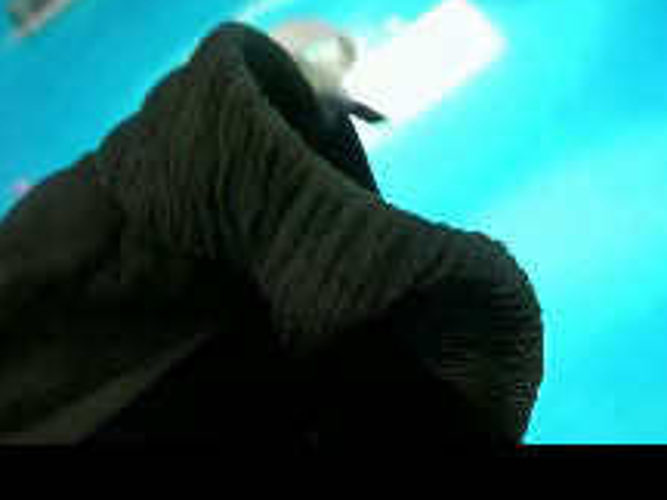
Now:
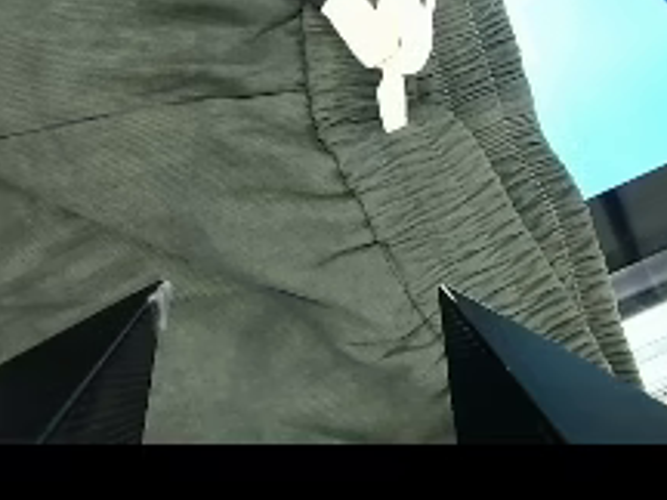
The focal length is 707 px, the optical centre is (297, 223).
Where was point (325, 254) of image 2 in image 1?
out of view
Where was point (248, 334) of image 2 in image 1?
out of view
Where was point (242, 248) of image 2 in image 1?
out of view
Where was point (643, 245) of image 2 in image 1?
out of view
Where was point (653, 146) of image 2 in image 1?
out of view
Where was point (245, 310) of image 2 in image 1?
out of view
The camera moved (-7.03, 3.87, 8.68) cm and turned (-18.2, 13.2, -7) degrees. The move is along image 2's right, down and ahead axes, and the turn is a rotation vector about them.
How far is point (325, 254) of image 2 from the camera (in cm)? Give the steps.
Match in image 1: out of view, so can't triangulate
Depth by eye ~ 30.3 cm
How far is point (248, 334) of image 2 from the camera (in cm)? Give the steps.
Match in image 1: out of view, so can't triangulate
Depth by eye ~ 31.4 cm
